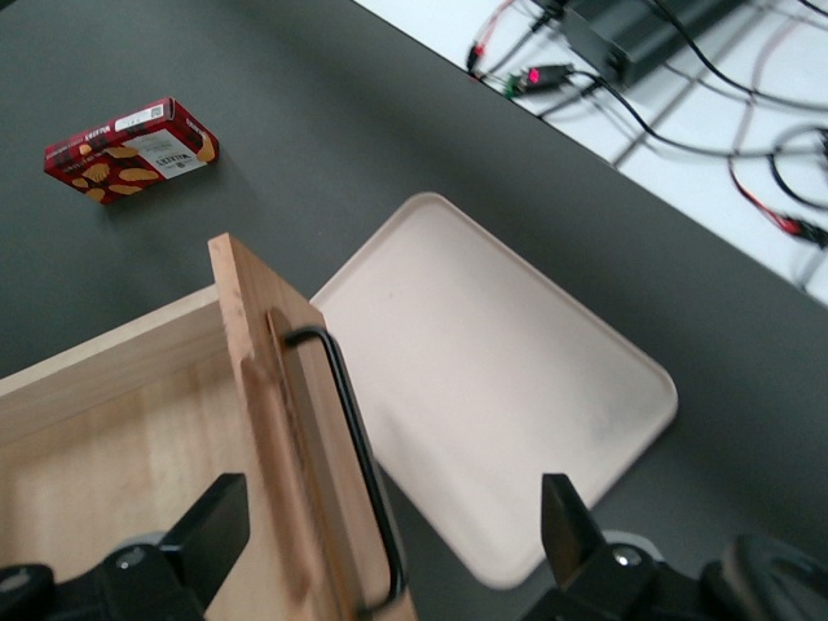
<question>To pick up the beige tray at column 493, row 384, how wide is it across? (in cm)</question>
<answer>About 27.2 cm.</answer>
<question>Which one is closer to the lens, the handle at column 395, row 549 or the beige tray at column 493, row 384, in this image?</question>
<answer>Pretty sure it's the handle.</answer>
<question>The beige tray at column 493, row 384 length? (in cm)</question>
<answer>I'd put the beige tray at column 493, row 384 at 38.3 cm.</answer>
<question>Let me know the length of the red cookie box at column 145, row 148. (in cm)</question>
<answer>Best guess, 21.8 cm.</answer>
